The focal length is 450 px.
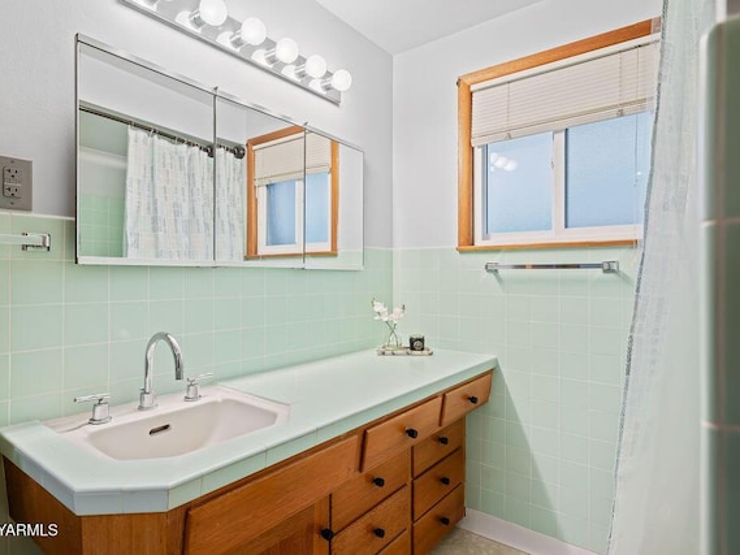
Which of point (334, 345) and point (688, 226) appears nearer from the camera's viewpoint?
point (688, 226)

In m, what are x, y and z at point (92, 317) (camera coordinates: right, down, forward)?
(-0.82, 0.12, 1.31)

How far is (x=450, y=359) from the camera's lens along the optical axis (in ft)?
7.02

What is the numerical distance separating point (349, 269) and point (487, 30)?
137 centimetres

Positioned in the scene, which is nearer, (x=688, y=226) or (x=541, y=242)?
(x=688, y=226)

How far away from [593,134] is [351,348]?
1491 millimetres

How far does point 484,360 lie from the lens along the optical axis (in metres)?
2.12

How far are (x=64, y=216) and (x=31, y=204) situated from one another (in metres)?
0.08

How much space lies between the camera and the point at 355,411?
4.42 feet

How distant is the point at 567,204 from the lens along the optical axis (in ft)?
6.96

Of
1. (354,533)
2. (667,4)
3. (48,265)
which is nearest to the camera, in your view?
(667,4)

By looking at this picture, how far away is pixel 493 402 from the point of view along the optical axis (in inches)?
88.5

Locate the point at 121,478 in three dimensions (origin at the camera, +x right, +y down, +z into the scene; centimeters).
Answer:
(-50, 40, 89)

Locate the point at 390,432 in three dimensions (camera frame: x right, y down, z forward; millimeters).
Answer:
(67, 510, 1500)

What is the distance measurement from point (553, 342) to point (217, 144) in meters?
1.65

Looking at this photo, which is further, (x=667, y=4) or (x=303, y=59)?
(x=303, y=59)

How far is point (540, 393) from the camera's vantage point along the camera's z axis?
2109 mm

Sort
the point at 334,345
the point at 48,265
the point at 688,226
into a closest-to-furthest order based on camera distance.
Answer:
the point at 688,226
the point at 48,265
the point at 334,345

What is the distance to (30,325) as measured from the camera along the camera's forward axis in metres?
1.19

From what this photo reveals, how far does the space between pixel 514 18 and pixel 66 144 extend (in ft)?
6.55

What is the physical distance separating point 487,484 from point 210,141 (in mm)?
2016

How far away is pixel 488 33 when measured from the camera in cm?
226

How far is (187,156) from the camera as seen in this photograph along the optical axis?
61.9 inches
